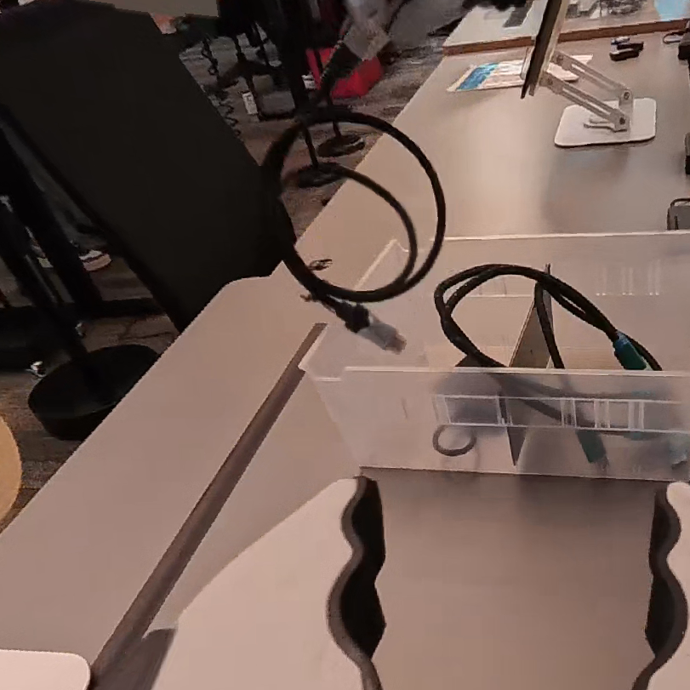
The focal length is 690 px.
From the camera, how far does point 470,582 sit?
1.413ft

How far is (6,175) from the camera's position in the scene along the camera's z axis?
8.772ft

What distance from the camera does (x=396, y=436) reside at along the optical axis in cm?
53.0

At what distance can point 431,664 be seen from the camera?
15.07 inches

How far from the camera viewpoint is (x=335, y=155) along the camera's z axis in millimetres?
3905

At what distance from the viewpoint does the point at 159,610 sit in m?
0.488

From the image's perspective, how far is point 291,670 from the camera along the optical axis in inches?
3.17

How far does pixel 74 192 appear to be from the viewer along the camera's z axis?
1.003 m

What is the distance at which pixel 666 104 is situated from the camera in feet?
4.292
